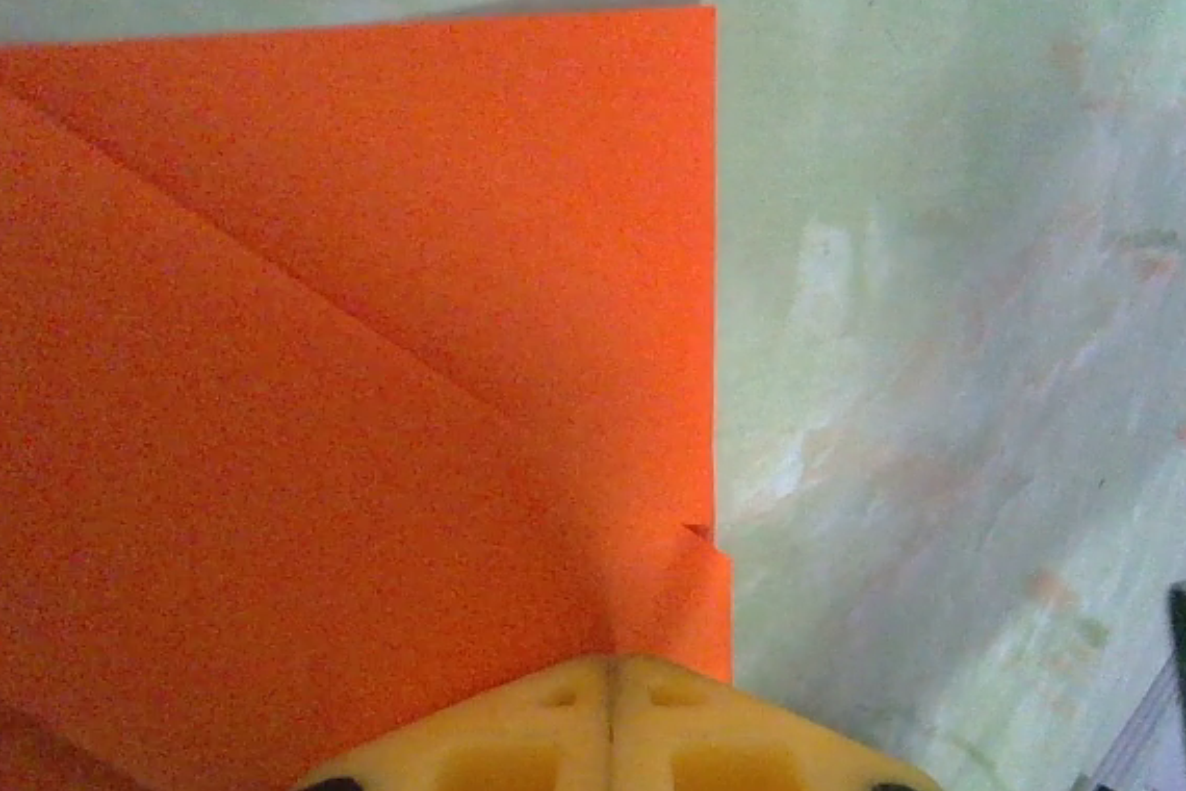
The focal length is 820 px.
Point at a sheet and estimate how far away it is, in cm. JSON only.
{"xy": [308, 413], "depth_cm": 5.9}
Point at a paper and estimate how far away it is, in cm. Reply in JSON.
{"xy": [591, 538], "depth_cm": 8.3}
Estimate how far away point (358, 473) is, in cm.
6.3
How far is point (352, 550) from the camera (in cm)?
6.4
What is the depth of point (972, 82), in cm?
11.8
